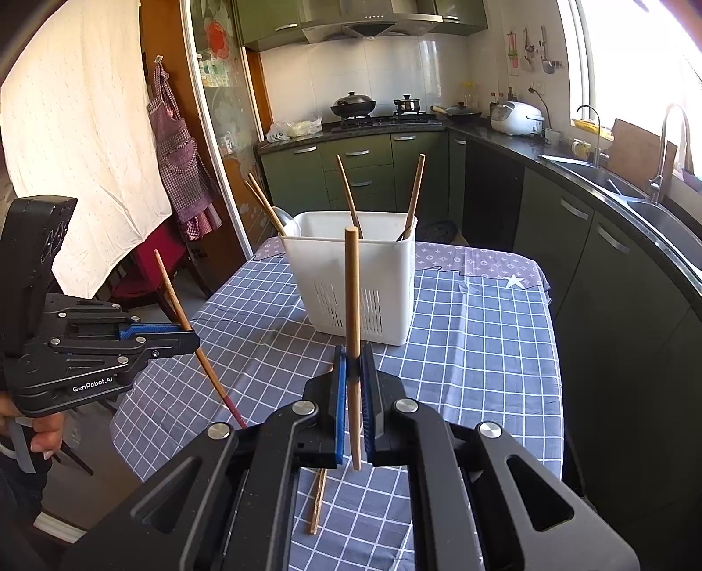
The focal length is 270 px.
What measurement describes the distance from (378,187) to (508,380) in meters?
1.710

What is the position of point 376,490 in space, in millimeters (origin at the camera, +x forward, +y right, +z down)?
(207, 27, 193)

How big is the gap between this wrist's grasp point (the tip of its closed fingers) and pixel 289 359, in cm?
24.2

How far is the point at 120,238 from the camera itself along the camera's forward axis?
2.602 ft

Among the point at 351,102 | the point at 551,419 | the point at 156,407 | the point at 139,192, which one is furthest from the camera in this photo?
the point at 351,102

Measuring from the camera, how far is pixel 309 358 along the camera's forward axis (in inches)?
13.67

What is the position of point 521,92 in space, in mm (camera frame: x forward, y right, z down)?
(1136, 1132, -1299)

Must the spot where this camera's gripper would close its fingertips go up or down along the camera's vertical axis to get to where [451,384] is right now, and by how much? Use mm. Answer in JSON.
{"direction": "down", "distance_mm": 72}

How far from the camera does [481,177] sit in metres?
1.226

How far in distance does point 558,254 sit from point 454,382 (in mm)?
769

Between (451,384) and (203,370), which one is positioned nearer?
(451,384)

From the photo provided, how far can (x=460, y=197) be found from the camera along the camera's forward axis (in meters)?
1.609

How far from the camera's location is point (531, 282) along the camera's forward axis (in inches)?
15.23

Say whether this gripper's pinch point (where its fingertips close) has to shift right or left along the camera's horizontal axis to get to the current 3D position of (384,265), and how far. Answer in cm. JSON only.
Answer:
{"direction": "right", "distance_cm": 3.3}

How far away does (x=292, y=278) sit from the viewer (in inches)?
19.50

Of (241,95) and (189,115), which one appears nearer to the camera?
(189,115)

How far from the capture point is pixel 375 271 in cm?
26.6

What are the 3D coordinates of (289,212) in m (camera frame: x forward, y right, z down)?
(1.887, -0.429, -0.565)

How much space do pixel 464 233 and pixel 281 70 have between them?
6.238ft

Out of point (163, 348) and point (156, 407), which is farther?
point (156, 407)

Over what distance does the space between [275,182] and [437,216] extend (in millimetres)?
1214

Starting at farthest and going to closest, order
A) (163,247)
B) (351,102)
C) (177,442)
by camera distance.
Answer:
1. (351,102)
2. (163,247)
3. (177,442)

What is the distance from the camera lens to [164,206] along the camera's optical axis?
1.063m

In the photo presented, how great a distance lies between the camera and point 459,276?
426 mm

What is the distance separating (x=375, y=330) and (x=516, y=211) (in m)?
1.006

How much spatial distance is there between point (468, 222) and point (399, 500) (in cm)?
166.0

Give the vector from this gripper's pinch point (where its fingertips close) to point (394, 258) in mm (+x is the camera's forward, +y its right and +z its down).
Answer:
(120, 42, -66)
